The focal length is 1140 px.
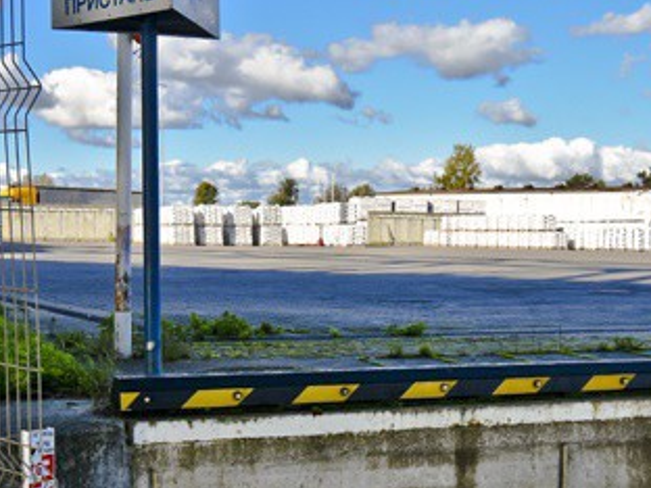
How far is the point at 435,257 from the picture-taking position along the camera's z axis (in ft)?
136

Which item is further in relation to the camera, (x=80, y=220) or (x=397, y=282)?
(x=80, y=220)

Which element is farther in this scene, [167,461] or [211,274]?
[211,274]

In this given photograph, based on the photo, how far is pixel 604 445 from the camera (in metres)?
7.69

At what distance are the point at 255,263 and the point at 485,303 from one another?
16.9 m

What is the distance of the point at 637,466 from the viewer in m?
7.80

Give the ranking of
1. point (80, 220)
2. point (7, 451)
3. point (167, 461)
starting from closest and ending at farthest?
point (7, 451) → point (167, 461) → point (80, 220)

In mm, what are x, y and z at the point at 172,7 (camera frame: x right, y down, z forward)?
(-1046, -1600, 7924)

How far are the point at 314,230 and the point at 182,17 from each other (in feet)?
201

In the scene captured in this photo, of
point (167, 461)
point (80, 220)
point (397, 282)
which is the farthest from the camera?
point (80, 220)

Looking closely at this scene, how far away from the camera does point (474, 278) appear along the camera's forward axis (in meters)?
25.2

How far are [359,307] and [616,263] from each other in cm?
2066

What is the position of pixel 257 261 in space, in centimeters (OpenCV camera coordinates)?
(-211, 58, 3538)

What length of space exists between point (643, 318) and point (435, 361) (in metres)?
6.38

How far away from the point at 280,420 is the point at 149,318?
1836 millimetres

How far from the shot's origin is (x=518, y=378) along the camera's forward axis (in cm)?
747

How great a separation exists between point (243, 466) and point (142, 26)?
3.51 meters

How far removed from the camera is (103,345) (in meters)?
9.52

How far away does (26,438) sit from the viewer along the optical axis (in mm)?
5211

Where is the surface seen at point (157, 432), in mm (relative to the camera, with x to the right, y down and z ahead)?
(-969, 1090, 6475)

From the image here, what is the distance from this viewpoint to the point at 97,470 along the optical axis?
620cm

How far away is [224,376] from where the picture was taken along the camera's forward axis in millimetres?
6710
